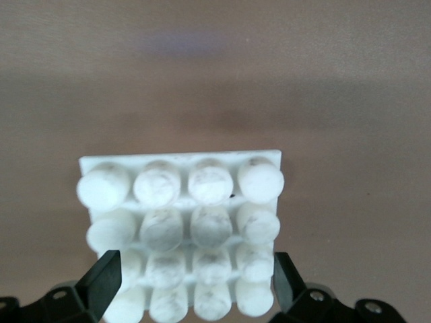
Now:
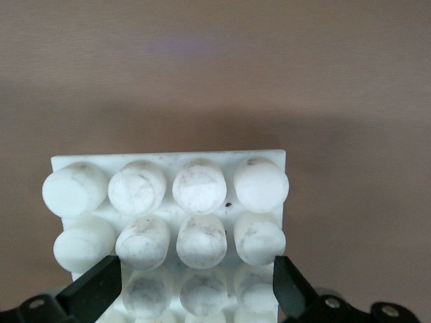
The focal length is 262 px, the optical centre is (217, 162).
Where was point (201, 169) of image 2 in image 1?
moved
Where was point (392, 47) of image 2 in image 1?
out of view
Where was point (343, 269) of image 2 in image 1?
out of view
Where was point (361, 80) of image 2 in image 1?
out of view
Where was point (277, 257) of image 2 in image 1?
on the gripper
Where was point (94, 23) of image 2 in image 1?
out of view
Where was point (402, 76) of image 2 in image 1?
out of view
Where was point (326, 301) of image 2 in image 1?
on the gripper
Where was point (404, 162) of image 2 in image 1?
out of view
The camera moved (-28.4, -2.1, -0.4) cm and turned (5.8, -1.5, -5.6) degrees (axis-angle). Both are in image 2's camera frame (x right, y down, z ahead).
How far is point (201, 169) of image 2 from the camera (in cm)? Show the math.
In image 1: it moved, so can't triangulate
Depth ≈ 13.0 cm
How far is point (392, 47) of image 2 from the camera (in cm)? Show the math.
In image 1: out of view, so can't triangulate
Depth ≈ 14.1 cm
